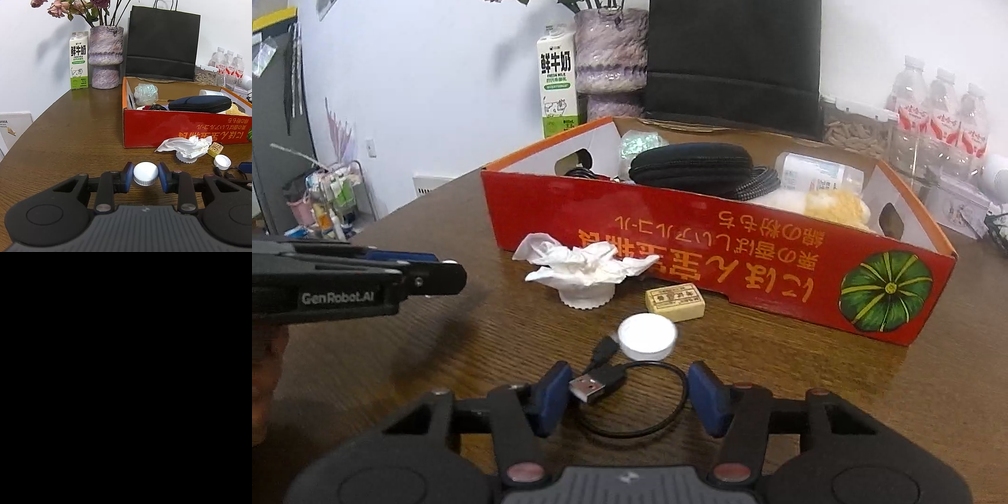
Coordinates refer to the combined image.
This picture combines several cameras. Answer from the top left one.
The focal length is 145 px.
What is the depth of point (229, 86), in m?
0.545
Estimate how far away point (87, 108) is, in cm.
37.3
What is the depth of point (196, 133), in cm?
23.8
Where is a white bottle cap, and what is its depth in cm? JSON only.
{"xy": [146, 173], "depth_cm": 13.3}
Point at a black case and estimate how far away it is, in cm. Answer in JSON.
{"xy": [200, 103], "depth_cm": 23.3}
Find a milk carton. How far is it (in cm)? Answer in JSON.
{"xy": [79, 62], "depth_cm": 46.9}
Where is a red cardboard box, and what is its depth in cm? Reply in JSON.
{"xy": [186, 132], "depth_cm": 23.3}
